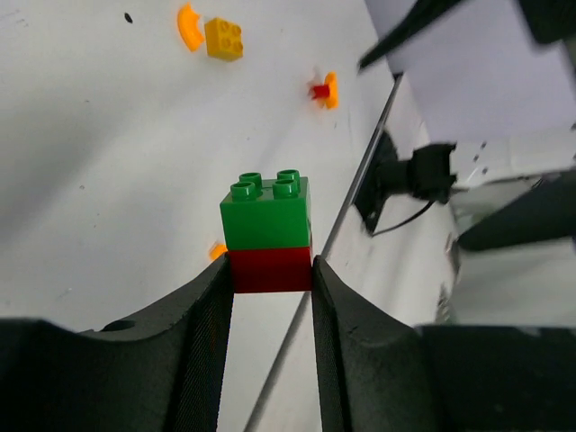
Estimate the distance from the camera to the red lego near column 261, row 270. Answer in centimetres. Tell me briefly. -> It's roughly 13.6 centimeters from the lens.
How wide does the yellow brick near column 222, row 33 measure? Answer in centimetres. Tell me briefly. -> 3.5 centimeters
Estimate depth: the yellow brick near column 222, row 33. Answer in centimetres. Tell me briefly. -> It's roughly 34.3 centimeters from the lens.
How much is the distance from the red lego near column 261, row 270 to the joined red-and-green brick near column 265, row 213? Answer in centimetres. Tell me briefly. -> It comes to 2.3 centimeters.
